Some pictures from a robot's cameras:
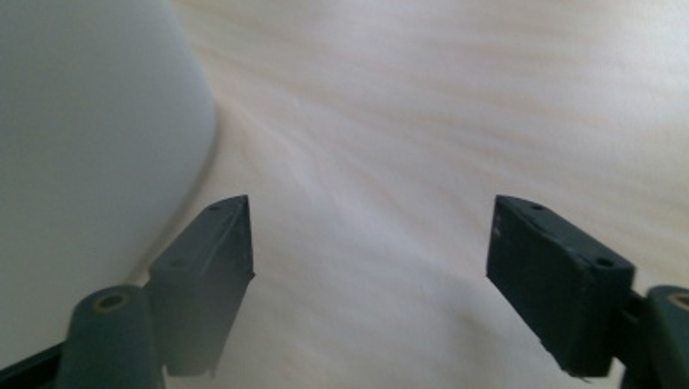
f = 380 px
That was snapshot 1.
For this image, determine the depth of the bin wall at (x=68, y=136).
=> Close to 10.9 cm.
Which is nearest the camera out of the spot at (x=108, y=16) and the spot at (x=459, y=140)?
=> The spot at (x=108, y=16) is the nearer one.
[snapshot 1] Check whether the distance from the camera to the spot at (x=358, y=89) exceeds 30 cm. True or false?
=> false
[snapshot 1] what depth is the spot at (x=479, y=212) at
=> Roughly 15.0 cm from the viewpoint.
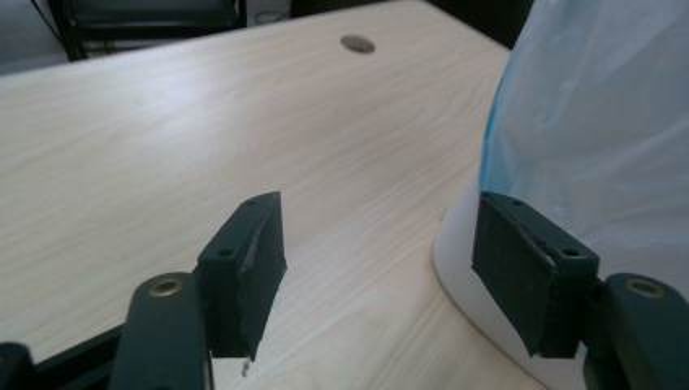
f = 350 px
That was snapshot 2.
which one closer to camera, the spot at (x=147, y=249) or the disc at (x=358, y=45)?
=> The closer one is the spot at (x=147, y=249).
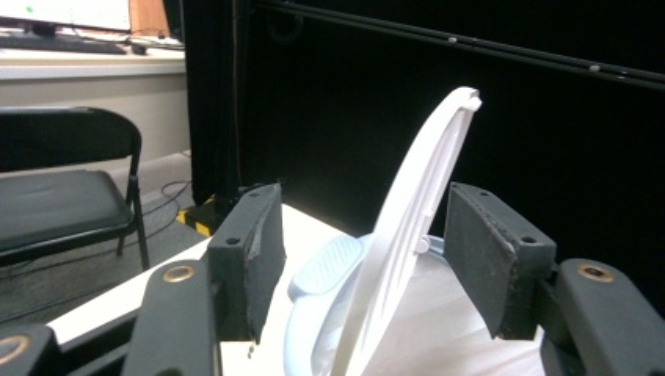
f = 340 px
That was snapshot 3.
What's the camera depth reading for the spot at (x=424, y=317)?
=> About 30.0 cm.
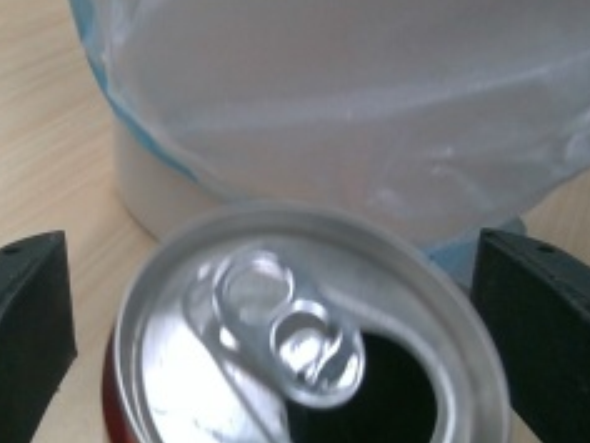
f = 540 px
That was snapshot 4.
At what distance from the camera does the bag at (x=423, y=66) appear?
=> I'd estimate 15.6 cm.
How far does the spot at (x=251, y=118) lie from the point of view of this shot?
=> The camera is 16.8 cm from the spot at (x=251, y=118).
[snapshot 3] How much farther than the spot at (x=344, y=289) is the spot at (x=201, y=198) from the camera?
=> It's 146.7 cm deeper.
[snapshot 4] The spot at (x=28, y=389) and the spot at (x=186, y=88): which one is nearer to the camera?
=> The spot at (x=28, y=389) is nearer.
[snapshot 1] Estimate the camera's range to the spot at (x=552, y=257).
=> It's roughly 7.7 cm from the lens.
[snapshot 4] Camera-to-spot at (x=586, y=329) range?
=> Maybe 7.7 cm.
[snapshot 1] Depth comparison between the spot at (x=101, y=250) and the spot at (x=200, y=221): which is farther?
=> The spot at (x=101, y=250) is further.
